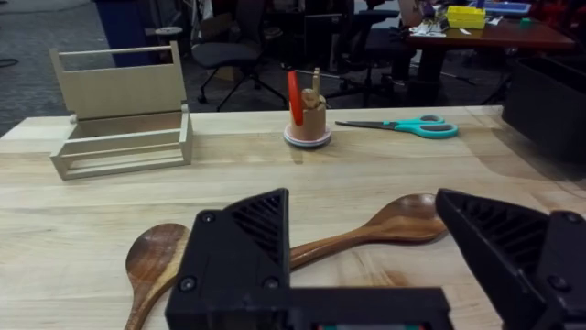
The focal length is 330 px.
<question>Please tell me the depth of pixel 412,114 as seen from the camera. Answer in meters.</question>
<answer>0.640</answer>
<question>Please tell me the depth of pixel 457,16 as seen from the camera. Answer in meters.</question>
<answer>1.604</answer>
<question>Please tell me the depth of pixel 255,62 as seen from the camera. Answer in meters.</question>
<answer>2.108</answer>
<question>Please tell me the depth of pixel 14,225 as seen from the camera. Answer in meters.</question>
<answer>0.418</answer>
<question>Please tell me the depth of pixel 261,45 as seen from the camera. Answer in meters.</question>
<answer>2.190</answer>
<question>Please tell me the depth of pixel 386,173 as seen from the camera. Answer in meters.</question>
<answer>0.487</answer>
